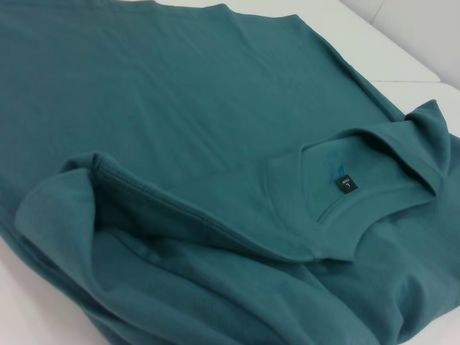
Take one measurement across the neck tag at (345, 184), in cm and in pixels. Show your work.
Actual size ≈ 1.6 cm
Opposite edges: (339, 176), (351, 191)
Size in the image = sqrt((351 - 339)^2 + (191 - 176)^2) = 19 px
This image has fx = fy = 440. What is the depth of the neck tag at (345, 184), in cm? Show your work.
Depth = focal length * actual size / size in the image = 440 * 1.6 / 19 = 37.1 cm
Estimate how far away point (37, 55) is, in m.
0.347
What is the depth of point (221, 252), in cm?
26.5
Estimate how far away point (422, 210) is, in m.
0.399
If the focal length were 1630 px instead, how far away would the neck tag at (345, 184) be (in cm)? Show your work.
Depth = focal length * actual size / size in the image = 1630 * 1.6 / 19 = 137.3 cm
